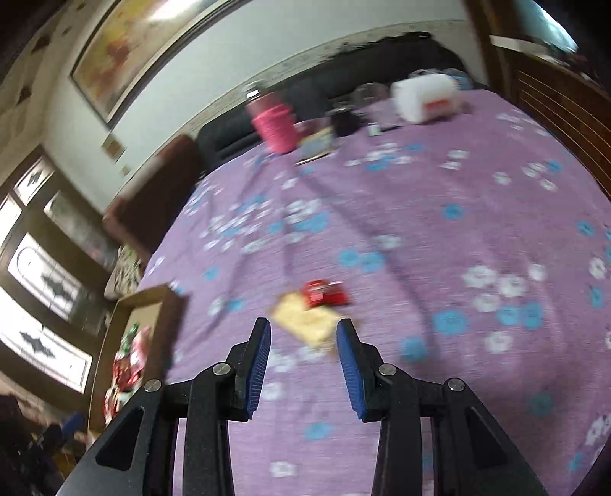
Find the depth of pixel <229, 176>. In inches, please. Estimated at 23.0 in.
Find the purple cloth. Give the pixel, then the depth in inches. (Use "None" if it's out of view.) <439, 213>, 8.6 in
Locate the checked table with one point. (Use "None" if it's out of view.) None
